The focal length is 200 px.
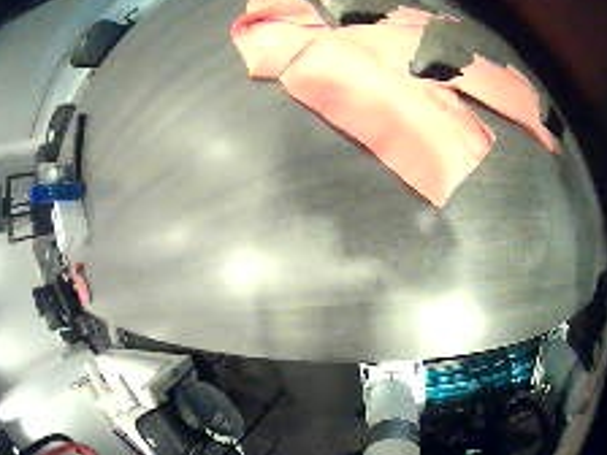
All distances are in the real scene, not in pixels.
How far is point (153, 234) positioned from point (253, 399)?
1.624m

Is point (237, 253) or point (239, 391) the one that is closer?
point (237, 253)

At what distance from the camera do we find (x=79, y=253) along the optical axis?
565 millimetres

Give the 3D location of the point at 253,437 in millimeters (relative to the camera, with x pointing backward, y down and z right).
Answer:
(-1213, 2000, -377)

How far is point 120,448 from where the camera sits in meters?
0.965

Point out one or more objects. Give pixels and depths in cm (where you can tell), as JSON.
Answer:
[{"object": "table", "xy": [253, 209], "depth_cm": 32.4}, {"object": "garment", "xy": [402, 88]}]

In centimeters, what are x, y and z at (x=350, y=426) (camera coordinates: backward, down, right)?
(-100.7, 136.0, 45.1)

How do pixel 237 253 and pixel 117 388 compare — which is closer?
pixel 237 253

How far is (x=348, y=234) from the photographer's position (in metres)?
0.288

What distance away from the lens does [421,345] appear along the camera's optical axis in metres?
0.254

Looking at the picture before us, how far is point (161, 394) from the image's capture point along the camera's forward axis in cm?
80.8

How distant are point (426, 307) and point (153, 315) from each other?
611 mm

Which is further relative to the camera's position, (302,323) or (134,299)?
(134,299)

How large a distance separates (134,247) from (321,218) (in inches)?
18.81

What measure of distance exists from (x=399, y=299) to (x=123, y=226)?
65.6cm

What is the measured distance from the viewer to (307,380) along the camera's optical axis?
111.8 cm

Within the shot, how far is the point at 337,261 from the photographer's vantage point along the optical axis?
291mm

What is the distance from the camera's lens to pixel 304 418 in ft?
3.620
